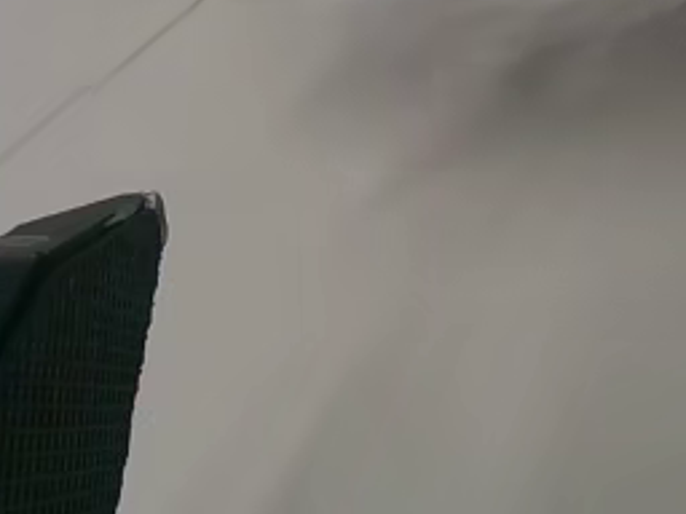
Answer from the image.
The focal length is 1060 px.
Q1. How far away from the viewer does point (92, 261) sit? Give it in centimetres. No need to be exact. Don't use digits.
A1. Nine centimetres

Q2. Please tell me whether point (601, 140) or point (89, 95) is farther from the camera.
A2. Point (89, 95)

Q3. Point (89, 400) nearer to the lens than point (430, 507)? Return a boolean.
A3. True

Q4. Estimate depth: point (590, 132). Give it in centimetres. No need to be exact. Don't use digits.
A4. Twenty-seven centimetres

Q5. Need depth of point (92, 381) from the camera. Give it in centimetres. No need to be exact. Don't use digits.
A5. Nine centimetres

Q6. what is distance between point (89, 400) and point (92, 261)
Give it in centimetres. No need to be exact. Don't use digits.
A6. One centimetre

